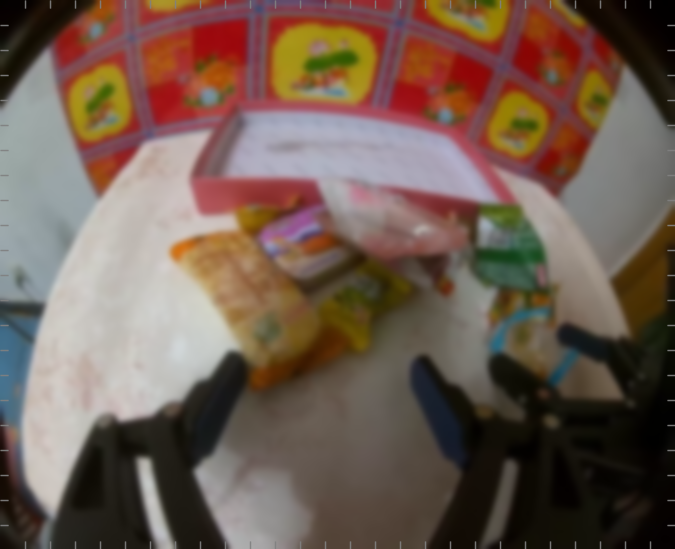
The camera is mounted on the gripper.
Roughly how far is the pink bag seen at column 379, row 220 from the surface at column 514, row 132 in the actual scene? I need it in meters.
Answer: Around 0.369 metres.
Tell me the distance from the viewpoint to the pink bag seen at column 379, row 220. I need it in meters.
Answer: 0.102 metres.
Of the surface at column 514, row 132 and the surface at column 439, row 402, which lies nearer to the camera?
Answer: Closer: the surface at column 439, row 402
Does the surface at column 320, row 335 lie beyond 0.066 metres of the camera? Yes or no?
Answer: Yes
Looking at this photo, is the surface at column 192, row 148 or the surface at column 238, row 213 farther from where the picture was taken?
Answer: The surface at column 192, row 148 is the farther one.
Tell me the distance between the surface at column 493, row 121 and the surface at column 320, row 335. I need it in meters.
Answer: Around 0.380 metres, point to point.
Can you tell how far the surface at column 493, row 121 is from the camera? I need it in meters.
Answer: It's roughly 0.253 metres from the lens.
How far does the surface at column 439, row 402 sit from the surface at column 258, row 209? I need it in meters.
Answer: It's about 0.138 metres.
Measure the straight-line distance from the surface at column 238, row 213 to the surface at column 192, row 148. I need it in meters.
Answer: About 0.162 metres, straight-line.
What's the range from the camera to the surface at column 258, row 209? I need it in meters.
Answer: That's 0.147 metres.
